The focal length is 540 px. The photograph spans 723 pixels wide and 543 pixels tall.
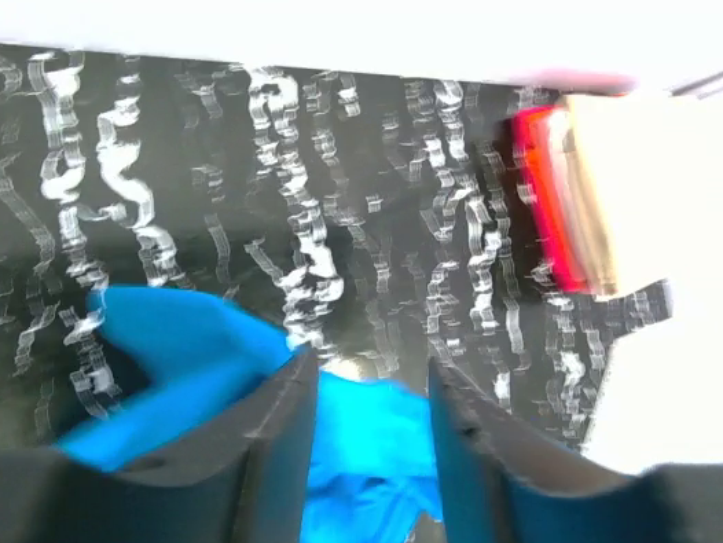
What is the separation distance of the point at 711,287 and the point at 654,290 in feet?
0.347

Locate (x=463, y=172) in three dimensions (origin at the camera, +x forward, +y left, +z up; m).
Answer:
(0.593, -0.113, 0.109)

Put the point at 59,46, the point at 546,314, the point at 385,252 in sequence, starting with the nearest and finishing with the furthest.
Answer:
1. the point at 59,46
2. the point at 385,252
3. the point at 546,314

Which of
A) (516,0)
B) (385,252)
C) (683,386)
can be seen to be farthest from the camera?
(683,386)

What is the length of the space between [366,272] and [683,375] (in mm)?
574

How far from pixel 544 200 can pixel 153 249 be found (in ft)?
1.445

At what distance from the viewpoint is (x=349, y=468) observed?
1.427 ft

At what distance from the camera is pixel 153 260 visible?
0.408m

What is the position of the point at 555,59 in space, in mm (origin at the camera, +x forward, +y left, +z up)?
(601, -218, 237)

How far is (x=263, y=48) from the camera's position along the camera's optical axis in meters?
0.454

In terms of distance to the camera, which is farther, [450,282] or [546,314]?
[546,314]

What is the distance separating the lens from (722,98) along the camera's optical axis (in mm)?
748

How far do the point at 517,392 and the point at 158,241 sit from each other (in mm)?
408

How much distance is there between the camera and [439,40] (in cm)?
49.9

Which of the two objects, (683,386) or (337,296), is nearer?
(337,296)

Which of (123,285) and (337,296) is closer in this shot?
(123,285)

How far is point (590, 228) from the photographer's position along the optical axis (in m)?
0.576

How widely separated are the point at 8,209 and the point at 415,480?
1.229 feet

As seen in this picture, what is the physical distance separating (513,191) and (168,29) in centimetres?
40.5

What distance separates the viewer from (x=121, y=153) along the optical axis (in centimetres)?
40.6

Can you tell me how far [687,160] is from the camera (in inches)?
25.21

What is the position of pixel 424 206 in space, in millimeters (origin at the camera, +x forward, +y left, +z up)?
(556, -65, 66)

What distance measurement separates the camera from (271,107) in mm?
478
